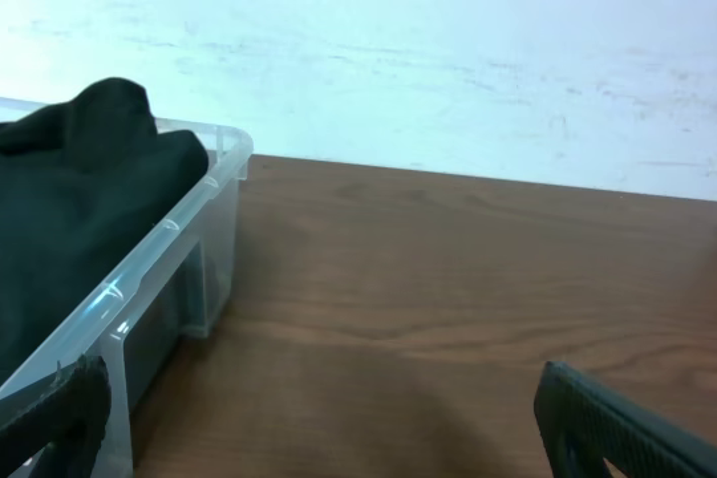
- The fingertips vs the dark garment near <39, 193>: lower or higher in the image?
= lower
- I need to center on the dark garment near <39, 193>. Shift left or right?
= left
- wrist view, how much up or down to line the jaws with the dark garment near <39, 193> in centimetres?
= up: 0.3
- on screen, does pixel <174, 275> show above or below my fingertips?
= above
